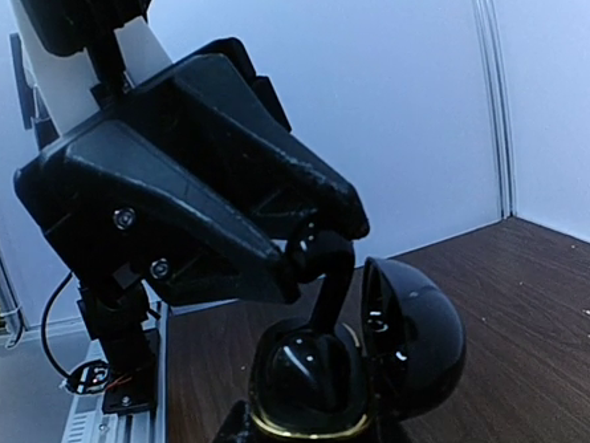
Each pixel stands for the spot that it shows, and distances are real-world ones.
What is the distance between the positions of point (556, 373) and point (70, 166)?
484 millimetres

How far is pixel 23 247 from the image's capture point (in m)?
0.696

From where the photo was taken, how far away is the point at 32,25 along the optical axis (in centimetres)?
10.6

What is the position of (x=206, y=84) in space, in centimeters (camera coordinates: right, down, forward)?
(-2.7, -4.1, 12.9)

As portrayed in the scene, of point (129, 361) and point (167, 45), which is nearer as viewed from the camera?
point (129, 361)

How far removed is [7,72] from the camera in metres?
0.620

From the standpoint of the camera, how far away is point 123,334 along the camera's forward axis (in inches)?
21.31

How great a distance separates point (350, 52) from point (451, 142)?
0.901ft

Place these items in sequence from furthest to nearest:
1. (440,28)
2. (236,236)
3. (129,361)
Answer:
(440,28)
(129,361)
(236,236)

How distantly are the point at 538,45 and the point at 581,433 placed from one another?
0.663 meters

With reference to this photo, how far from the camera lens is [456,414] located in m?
0.399

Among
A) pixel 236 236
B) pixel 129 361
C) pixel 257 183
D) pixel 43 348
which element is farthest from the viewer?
pixel 43 348

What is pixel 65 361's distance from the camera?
61.2 cm

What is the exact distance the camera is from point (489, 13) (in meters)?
0.786

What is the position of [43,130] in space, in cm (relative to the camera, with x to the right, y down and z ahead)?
(-16.1, -5.5, 25.2)

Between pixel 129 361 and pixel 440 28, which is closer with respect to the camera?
pixel 129 361

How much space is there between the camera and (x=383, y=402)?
0.079 m

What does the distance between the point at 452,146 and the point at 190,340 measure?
0.608 metres

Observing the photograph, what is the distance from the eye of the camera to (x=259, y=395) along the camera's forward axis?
0.244ft

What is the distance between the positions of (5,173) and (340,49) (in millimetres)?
626

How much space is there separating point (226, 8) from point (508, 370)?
2.208 ft

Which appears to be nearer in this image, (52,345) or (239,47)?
(239,47)

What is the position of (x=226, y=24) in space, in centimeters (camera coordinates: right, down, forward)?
(-11.6, -32.5, 69.2)
